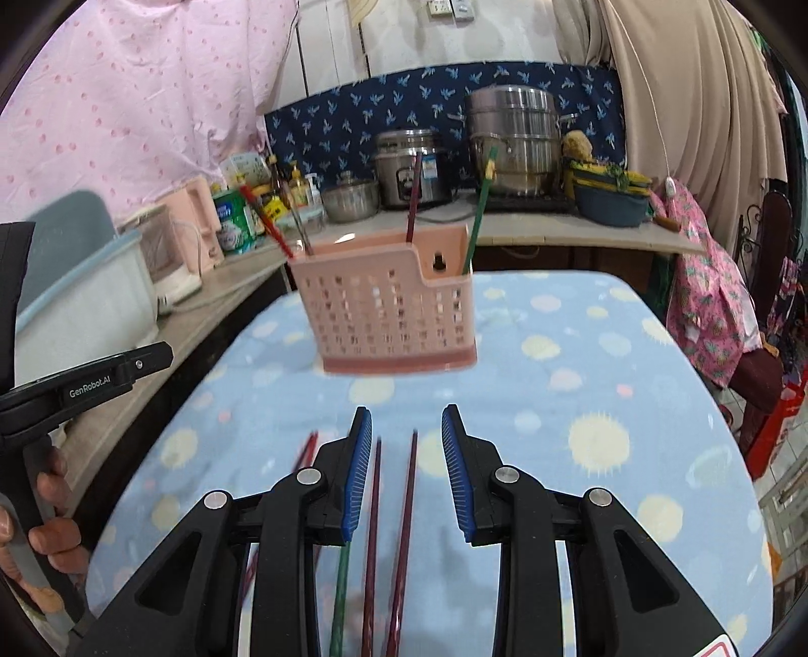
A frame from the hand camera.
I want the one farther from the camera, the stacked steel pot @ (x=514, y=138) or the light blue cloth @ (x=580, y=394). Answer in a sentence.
Given the stacked steel pot @ (x=514, y=138) and the light blue cloth @ (x=580, y=394), the farther one from the lens is the stacked steel pot.
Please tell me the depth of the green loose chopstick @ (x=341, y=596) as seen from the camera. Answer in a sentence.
The green loose chopstick @ (x=341, y=596) appears at a camera distance of 0.162 metres.
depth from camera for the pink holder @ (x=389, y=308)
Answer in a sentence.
The distance from the camera to the pink holder @ (x=389, y=308) is 0.315 metres.
